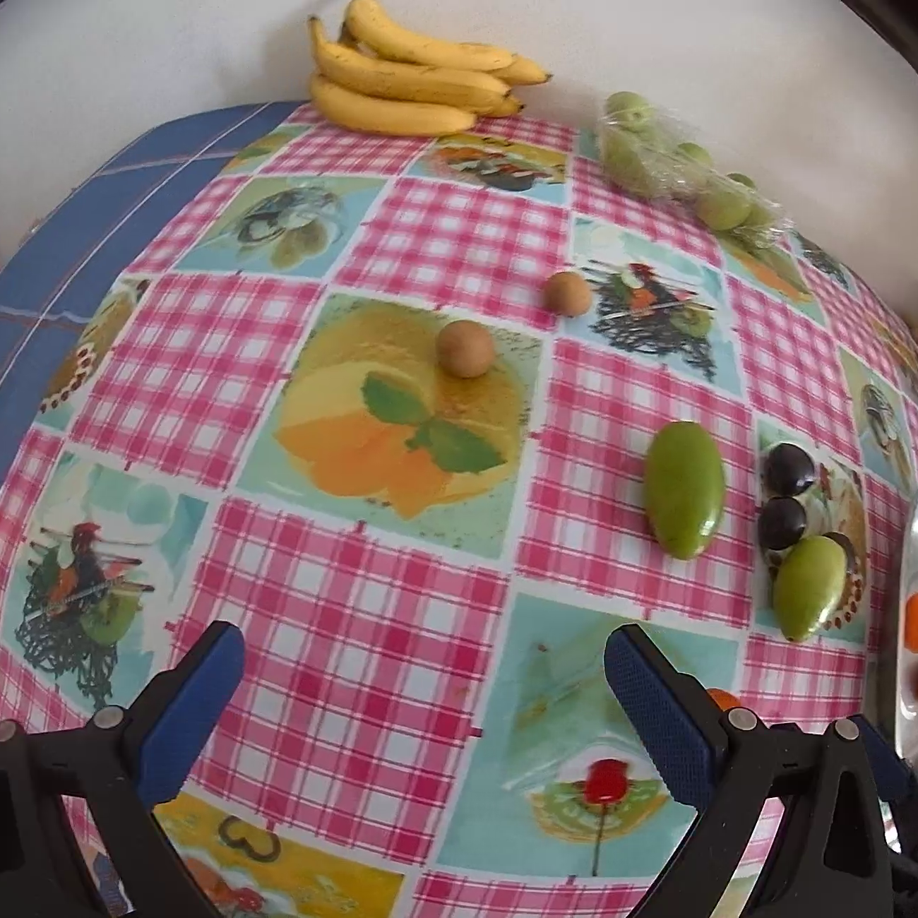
If the camera pans steadily, which direction, right or left, makes the checked table cover near (251, 444) drop out of view soonest?
A. left B. right
Answer: B
False or true: from the camera, it is false that the green fruit near (682, 460) is left of the small round brown fruit near (467, 352)?
A. false B. true
Answer: B
If the small round brown fruit near (467, 352) were nudged slightly to the right in the image, would the gap between it and the green fruit near (682, 460) in the photo shrink?
A. no B. yes
Answer: B
Of the two sideways gaps around the checked table cover near (251, 444), is the gap to the left border the larger one?
A. no B. yes
Answer: A
